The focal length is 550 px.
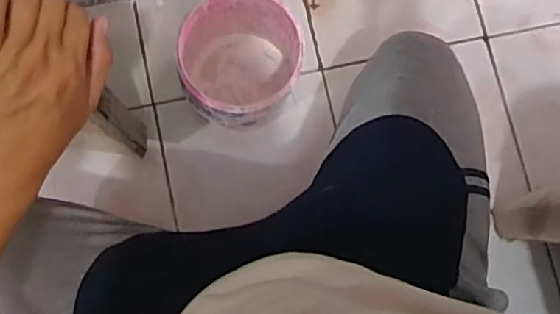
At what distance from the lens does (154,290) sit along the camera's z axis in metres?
0.649

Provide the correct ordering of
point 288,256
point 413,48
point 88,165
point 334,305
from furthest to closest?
point 88,165 > point 413,48 > point 288,256 > point 334,305

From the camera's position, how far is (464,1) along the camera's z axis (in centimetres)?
100.0

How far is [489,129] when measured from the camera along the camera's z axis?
99.3 centimetres

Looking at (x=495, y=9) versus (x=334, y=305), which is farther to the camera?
(x=495, y=9)

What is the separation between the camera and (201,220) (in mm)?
972

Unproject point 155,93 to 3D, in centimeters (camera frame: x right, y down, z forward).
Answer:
(-22.0, -11.3, 96.6)

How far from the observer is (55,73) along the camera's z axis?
1.159 feet

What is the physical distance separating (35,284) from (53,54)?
40.1 cm

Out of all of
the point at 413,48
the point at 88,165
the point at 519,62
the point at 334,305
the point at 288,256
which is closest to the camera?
the point at 334,305

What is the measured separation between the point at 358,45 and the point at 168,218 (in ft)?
1.485

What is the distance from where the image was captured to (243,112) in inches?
31.29

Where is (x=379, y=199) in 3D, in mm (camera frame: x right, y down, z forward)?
(114, 49, 650)

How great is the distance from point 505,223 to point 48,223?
723 mm

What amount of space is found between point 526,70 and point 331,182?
0.569 metres

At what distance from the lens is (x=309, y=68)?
3.224 ft

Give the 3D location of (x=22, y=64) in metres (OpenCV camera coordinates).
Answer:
(-0.164, -0.059, 0.343)

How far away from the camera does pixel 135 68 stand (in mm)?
969

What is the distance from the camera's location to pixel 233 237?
2.177 feet

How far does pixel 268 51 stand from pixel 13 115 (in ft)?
2.155

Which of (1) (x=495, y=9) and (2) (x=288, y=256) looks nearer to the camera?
(2) (x=288, y=256)

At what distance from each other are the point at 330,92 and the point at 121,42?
0.388 meters
